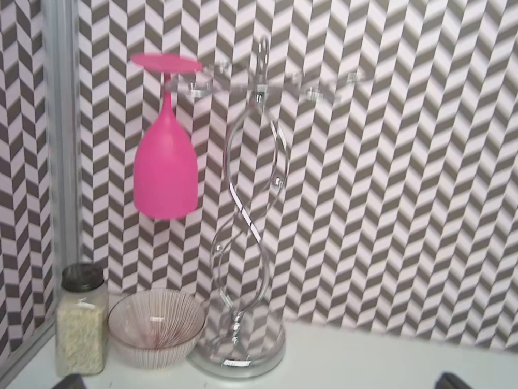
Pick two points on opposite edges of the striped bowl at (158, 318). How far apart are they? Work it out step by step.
True size ≈ 10.5 cm
Opposite edges: (150, 290), (165, 366)
Size in the image = √((165 − 150)² + (366 − 290)²) = 77 px
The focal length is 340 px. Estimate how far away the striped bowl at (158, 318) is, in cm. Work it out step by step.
Distance = focal length × true size / size in the image = 340 × 10.5 / 77 = 46.4 cm
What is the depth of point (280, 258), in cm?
54.9
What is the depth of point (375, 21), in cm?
43.5
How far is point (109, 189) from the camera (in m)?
0.541
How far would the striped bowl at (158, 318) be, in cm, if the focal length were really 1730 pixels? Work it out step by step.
Distance = focal length × true size / size in the image = 1730 × 10.5 / 77 = 235.9 cm
